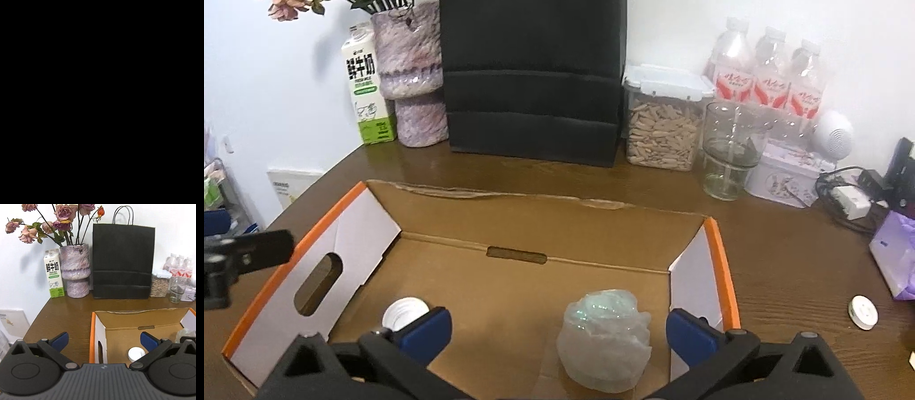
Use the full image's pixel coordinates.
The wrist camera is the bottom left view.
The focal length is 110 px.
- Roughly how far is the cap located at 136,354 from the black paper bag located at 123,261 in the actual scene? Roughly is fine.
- 346 mm
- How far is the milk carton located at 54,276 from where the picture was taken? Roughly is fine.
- 487 mm
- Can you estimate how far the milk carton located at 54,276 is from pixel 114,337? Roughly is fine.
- 377 mm
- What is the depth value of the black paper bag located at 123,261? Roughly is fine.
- 426 mm
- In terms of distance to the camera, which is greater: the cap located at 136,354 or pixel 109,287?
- pixel 109,287
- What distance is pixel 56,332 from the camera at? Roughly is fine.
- 333 mm
